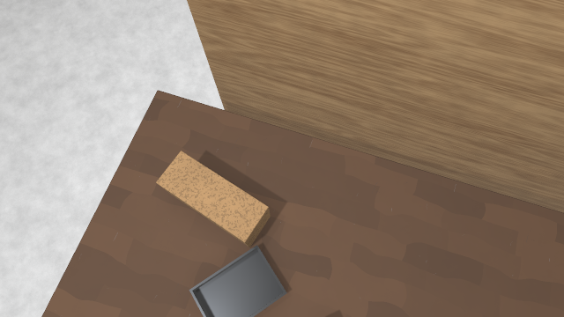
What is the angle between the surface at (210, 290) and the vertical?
90°.
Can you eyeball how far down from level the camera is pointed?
71°.
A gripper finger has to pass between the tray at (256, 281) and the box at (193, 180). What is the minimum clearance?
0.6 centimeters.
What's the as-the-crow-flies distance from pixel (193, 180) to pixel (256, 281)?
20.0 centimeters.
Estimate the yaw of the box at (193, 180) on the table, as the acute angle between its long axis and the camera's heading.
57°.
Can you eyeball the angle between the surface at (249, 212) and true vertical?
90°.
